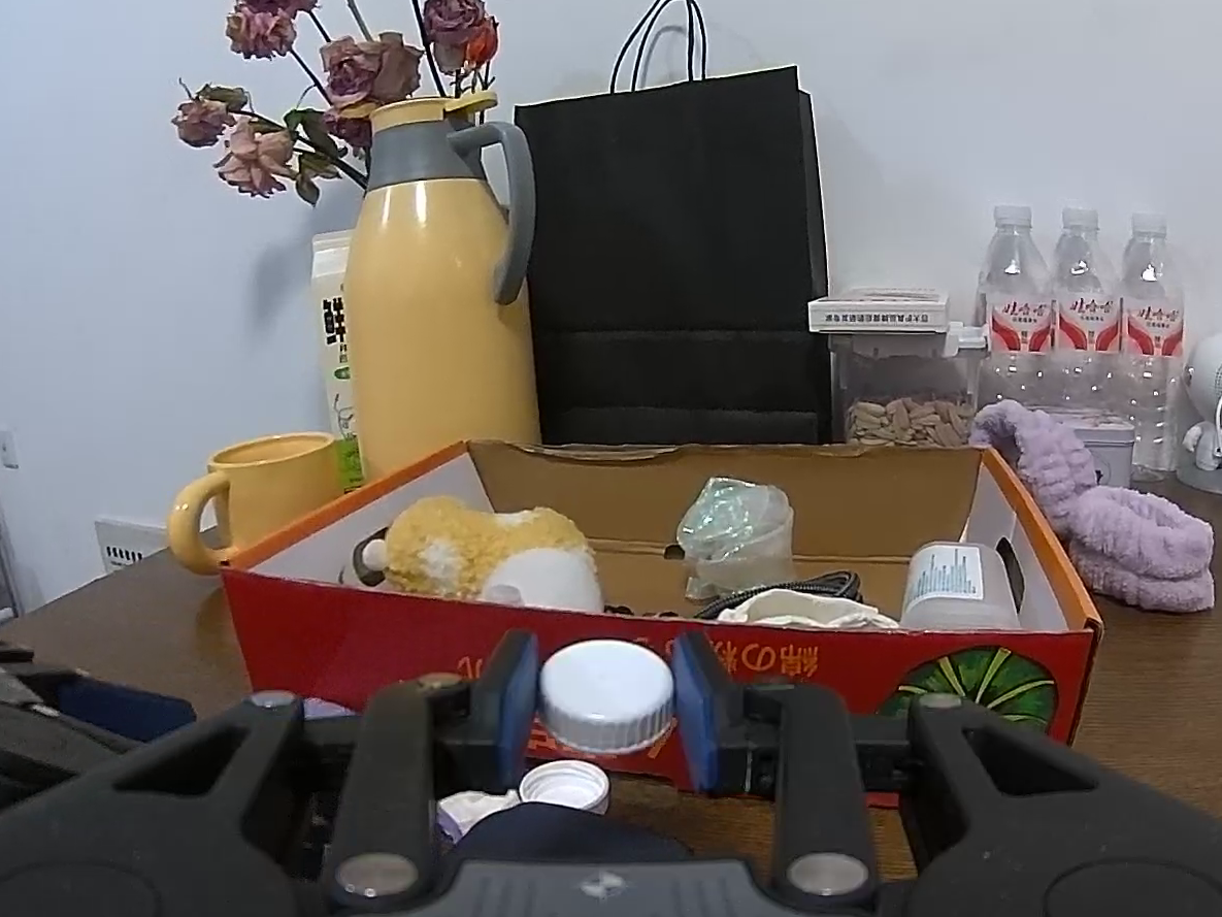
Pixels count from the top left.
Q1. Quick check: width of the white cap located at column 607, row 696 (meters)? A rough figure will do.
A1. 0.02 meters.

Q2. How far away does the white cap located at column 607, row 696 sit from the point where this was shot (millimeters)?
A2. 119 millimeters.

